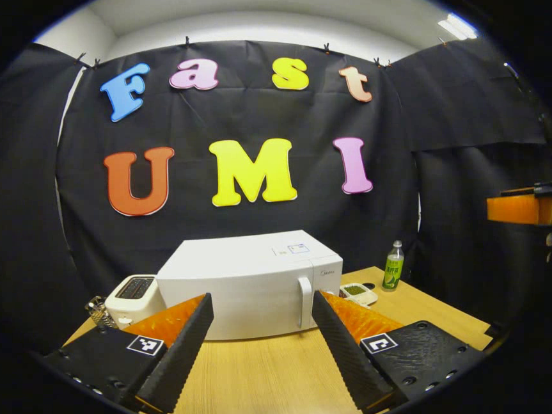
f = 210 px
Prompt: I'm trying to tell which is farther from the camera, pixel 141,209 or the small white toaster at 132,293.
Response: pixel 141,209

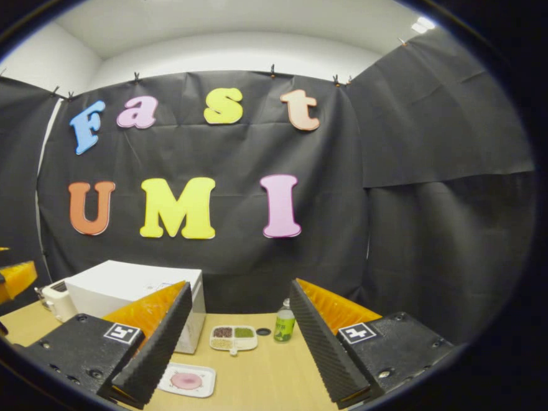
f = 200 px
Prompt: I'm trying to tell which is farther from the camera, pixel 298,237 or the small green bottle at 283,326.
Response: pixel 298,237

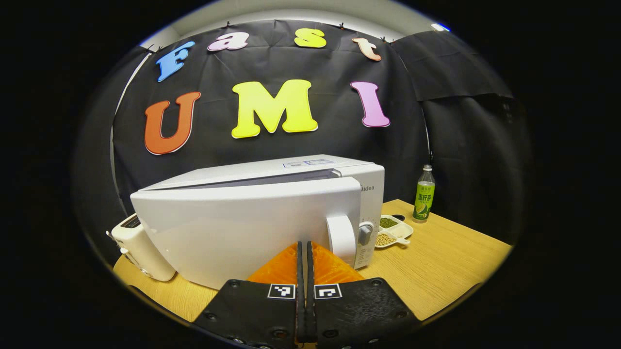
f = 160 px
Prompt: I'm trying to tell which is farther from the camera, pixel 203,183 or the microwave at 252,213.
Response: pixel 203,183

